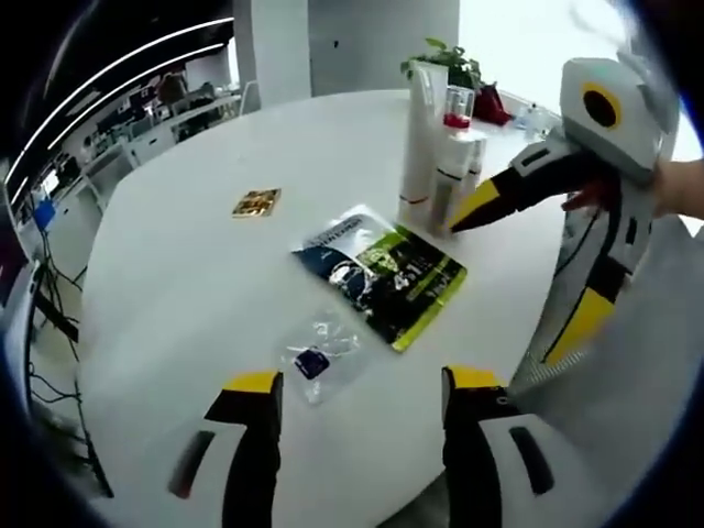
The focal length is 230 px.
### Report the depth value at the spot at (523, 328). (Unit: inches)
7.2 inches from the camera.

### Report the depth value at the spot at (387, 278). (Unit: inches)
8.7 inches from the camera.

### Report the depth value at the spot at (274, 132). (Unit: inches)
21.7 inches from the camera.

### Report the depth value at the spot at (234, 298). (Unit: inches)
8.3 inches from the camera.

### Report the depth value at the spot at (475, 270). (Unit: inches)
9.2 inches from the camera.

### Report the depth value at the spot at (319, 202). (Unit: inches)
12.2 inches from the camera.

